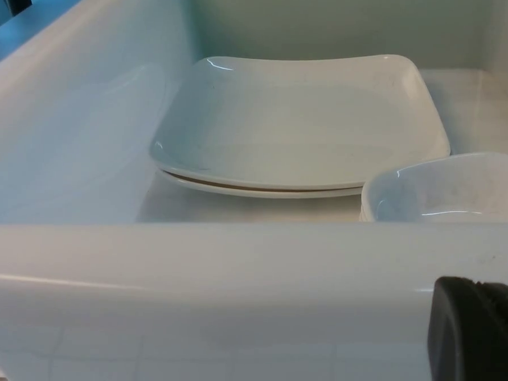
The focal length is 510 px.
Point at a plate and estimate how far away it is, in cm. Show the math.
Position in the image: (300, 125)
Edges: (160, 124), (441, 121)
Span in pixels = sqrt((441 - 160)^2 + (124 - 121)^2) = 281 px
Real span ≈ 24.1 cm
Depth = focal length * real span / span in pixels = 510 * 24.1 / 281 = 43.7 cm
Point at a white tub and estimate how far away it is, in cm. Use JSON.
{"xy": [95, 293], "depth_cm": 12.5}
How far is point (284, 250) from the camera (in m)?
0.131
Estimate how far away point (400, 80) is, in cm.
51.6
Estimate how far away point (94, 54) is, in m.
0.340
